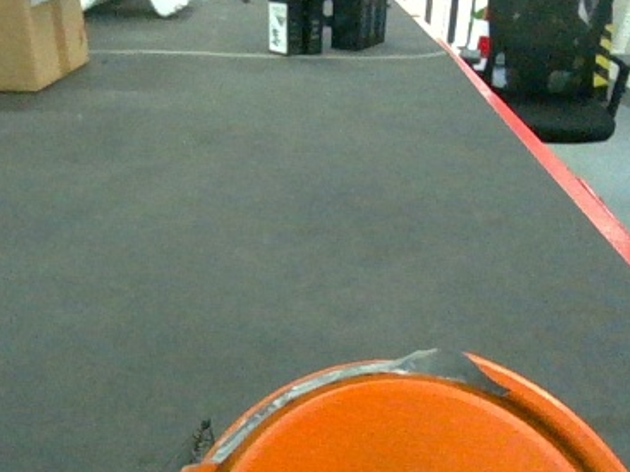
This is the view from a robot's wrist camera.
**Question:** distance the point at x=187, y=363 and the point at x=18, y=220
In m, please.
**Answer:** 0.323

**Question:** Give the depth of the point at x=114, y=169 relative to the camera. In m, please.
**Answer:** 0.856

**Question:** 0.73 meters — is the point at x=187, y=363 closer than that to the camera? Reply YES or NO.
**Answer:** YES

